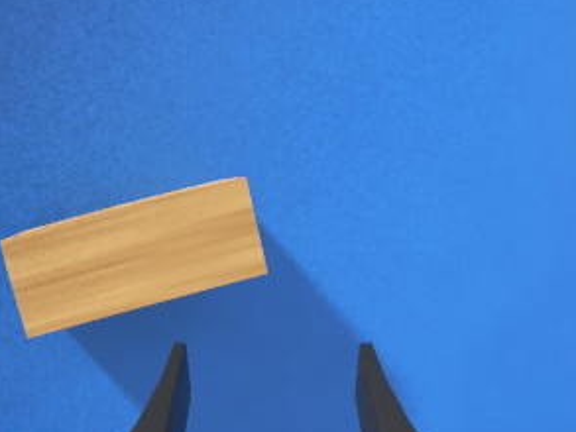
<question>Can you tell how far the block at (134, 256) is from the camera? (in inches) Just the number.</question>
<answer>8.7</answer>
<question>camera to point (30, 59) distance pls
(in inches) Just the number.</question>
<answer>10.3</answer>
<question>How much distance separates the camera from point (18, 368)? (in inches) Just the number.</question>
<answer>10.5</answer>
<question>Point (346, 199) — depth? (in inches) Just the number.</question>
<answer>12.0</answer>
<question>What is the distance between point (372, 152) and the block at (134, 256), measured point to point? (in inches) Just the number.</question>
<answer>5.5</answer>
<question>How far do you reckon point (30, 59) is from point (91, 52)? (in inches) Just the number.</question>
<answer>1.1</answer>
